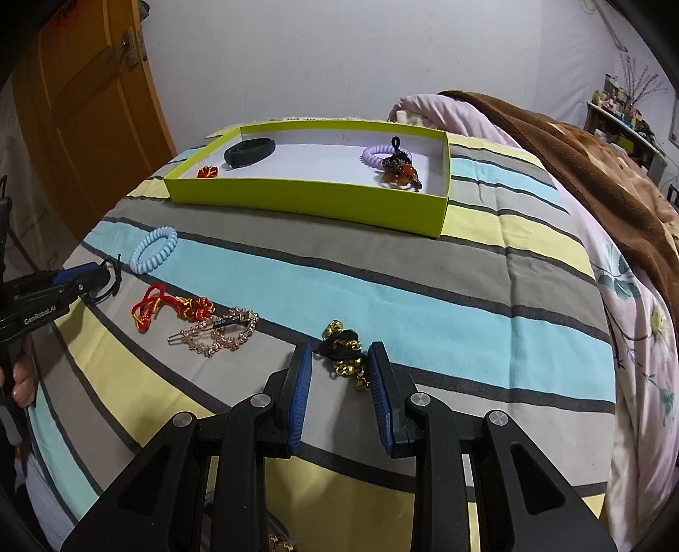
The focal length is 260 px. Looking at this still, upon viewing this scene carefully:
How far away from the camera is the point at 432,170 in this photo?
0.23m

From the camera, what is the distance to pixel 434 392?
109 millimetres

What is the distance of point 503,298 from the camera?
135mm

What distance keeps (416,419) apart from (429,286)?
91 mm

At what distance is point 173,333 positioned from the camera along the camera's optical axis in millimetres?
140

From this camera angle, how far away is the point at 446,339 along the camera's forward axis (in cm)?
12.6

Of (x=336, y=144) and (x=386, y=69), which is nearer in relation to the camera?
(x=336, y=144)

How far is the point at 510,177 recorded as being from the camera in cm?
22.2

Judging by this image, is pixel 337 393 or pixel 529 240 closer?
pixel 337 393

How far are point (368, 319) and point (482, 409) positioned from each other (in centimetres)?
7.6

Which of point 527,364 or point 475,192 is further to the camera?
point 475,192

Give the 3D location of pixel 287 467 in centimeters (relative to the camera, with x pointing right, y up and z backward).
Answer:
(-2.2, -8.0, -9.3)

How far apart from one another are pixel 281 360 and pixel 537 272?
0.569 ft

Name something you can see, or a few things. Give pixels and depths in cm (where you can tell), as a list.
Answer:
- purple coil tie (382, 154)
- small red knot (208, 171): 25.0 cm
- rhinestone clip (221, 333): 13.8 cm
- red cord knot (196, 308)
- beaded charm (399, 168): 20.1 cm

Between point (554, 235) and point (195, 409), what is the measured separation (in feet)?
0.94

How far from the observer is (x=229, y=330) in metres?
0.14

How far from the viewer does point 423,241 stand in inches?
6.69

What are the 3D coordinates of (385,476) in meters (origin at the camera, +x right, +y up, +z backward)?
(0.020, -0.081, -0.089)
